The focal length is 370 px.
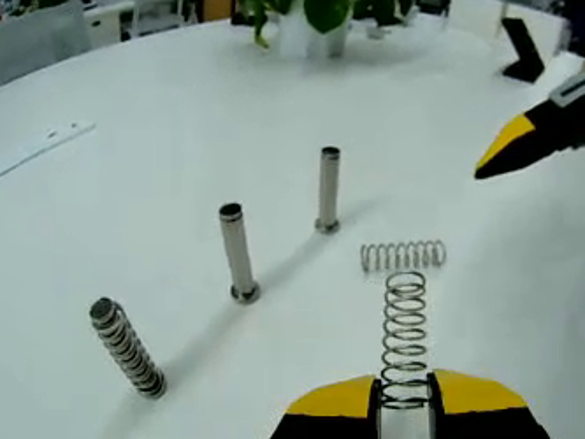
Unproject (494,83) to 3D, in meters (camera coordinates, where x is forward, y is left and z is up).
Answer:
(0.584, -0.363, 0.257)

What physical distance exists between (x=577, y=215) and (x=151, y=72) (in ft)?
2.202

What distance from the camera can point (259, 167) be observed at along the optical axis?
1.082 feet

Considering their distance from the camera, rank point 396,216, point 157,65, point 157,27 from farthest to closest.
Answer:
point 157,27, point 157,65, point 396,216

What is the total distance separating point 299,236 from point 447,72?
0.535 meters

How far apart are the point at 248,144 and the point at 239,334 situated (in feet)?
0.713

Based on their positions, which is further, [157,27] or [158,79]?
[157,27]

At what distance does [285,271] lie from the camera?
22.9 cm

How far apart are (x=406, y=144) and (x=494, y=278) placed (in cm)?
19.2

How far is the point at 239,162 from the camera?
33.8 cm

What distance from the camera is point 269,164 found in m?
0.334

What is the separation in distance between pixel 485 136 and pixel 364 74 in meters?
0.258

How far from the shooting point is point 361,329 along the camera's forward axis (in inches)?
7.55

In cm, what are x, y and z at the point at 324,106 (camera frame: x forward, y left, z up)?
(45.1, -3.6, 14.1)

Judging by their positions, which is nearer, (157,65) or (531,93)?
(531,93)

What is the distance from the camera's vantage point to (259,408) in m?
0.158

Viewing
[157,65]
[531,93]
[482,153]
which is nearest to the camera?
[482,153]

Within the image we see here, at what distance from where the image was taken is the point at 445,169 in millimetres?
324

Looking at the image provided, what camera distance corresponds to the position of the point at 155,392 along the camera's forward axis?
16.3cm

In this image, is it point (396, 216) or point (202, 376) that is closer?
point (202, 376)

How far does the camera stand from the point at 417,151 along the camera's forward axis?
35.2 centimetres

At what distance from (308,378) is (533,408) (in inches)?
4.44

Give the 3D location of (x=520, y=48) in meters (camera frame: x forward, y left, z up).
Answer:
(0.628, -0.468, 0.375)
